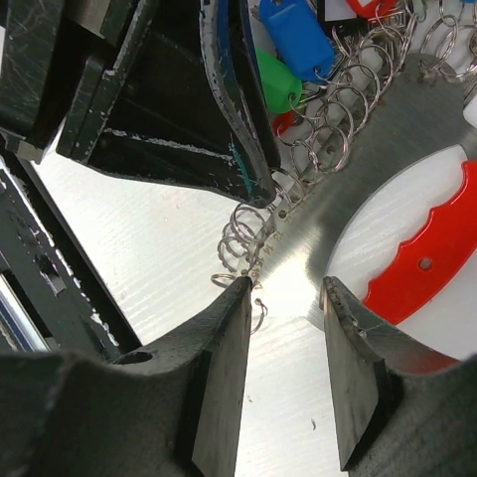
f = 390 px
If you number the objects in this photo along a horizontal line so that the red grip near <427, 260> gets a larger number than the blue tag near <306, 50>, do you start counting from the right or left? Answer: left
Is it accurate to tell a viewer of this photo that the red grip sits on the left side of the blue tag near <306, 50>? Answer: no
